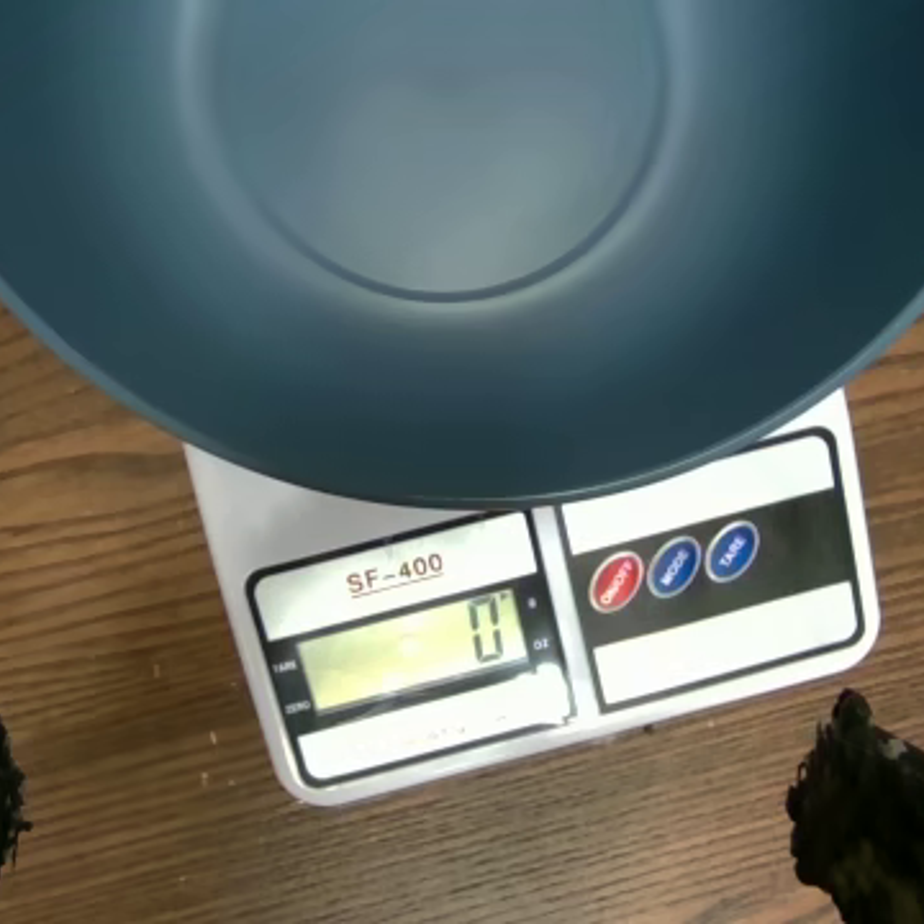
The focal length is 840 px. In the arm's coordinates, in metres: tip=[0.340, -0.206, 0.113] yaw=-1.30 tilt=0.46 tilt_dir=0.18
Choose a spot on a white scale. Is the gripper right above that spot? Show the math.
White scale: at (465, 640)
Going straight down, the gripper lands at: (404, 611)
Gap right in the picture ≈ 0.015 m
Gap up in the picture ≈ -0.007 m
Picture right, in the arm's axes = (cos(yaw), sin(yaw)) = (cos(-1.30), sin(-1.30)) = (0.267, -0.964)
Picture up, in the arm's axes = (-sin(yaw), cos(yaw)) = (0.964, 0.267)
Move = gap right · picture right + gap up · picture up = 0.015 · (0.267, -0.964) + (-0.007) · (0.964, 0.267) = (-0.003, -0.016) m
Goal = tip + move = (0.340, -0.206) + (-0.003, -0.016) = (0.337, -0.222) m
Length of the move = √((-0.003)² + (-0.016)²) = 0.016 m
Lined up (within 0.02 m)? 0.016 < 0.02, so yes
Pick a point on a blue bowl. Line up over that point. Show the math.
Blue bowl: at (465, 247)
Going straight down, the gripper lands at: (404, 611)
Gap right in the picture ≈ 0.013 m
Gap up in the picture ≈ 0.080 m
Picture right, in the arm's axes = (cos(yaw), sin(yaw)) = (cos(-1.30), sin(-1.30)) = (0.267, -0.964)
Picture up, in the arm's axes = (-sin(yaw), cos(yaw)) = (0.964, 0.267)
Move = gap right · picture right + gap up · picture up = 0.013 · (0.267, -0.964) + 0.080 · (0.964, 0.267) = (0.081, 0.009) m
Goal = tip + move = (0.340, -0.206) + (0.081, 0.009) = (0.421, -0.197) m
Length of the move = √(0.081² + 0.009²) = 0.081 m
Lined up already (within 0.02 m)? 0.081 ≥ 0.02, so no
